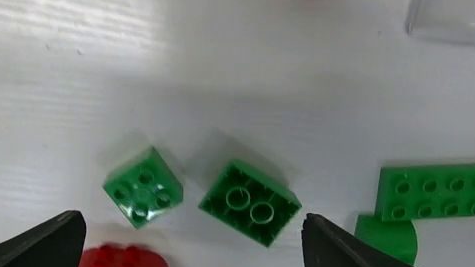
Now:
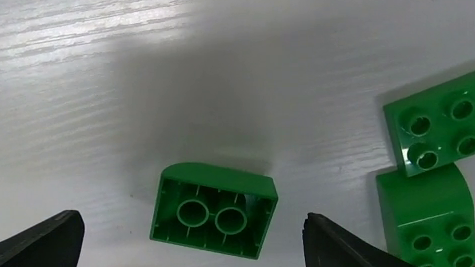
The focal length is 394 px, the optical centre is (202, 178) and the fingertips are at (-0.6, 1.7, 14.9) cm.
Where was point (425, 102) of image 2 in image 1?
[410, 173]
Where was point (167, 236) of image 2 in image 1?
[211, 210]
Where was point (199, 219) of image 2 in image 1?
[239, 204]
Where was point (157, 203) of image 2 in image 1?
[216, 182]
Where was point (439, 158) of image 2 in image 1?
[406, 213]
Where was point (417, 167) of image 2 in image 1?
[391, 215]
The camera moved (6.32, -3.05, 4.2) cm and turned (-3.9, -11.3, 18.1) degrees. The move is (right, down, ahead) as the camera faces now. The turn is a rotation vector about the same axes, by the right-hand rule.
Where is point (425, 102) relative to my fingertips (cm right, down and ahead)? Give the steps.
In image 1: (410, 173)
Lens distortion: small
Without the rotation = (410, 173) rotated by (3.9, 11.3, -18.1) degrees = (505, 56)
Disparity in x = 505 - 425 = 80 px
Pixels from centre = 505 - 202 = 303 px
Depth = (focal length × move right - pixels from centre × move ahead) / disparity = (394 × 6.32 - 303 × 4.2) / 80 = (2490.08 - 1272.6) / 80 = 1217.48 / 80 = 15.2 cm
Right of the camera = (x - centre x) × depth / focal length = (425 - 202) × 15.2 / 394 = 8.6 cm
Down from the camera = (y - centre y) × depth / focal length = (102 - 178) × 15.2 / 394 = -2.9 cm
Offset = (right, down, depth) - fingertips = (8.6, -2.9, 15.2) - (-0.6, 1.7, 14.9) = (9.2, -4.6, 0.3) cm
If I closed now, would that point be between the fingertips? no
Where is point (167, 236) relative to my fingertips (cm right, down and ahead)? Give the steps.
In image 1: (211, 210)
Lens distortion: small
Without the rotation = (211, 210) rotated by (3.9, 11.3, -18.1) degrees = (294, 167)
Disparity in x = 294 - 167 = 127 px
Pixels from centre = 294 - 202 = 92 px
Depth = (focal length × move right - pixels from centre × move ahead) / disparity = (394 × 6.32 - 92 × 4.2) / 127 = (2490.08 - 386.4) / 127 = 2103.68 / 127 = 16.6 cm
Right of the camera = (x - centre x) × depth / focal length = (167 - 202) × 16.6 / 394 = -1.5 cm
Down from the camera = (y - centre y) × depth / focal length = (236 - 178) × 16.6 / 394 = 2.4 cm
Offset = (right, down, depth) - fingertips = (-1.5, 2.4, 16.6) - (-0.6, 1.7, 14.9) = (-0.9, 0.7, 1.7) cm
If I closed now, would that point be between the fingertips? maybe
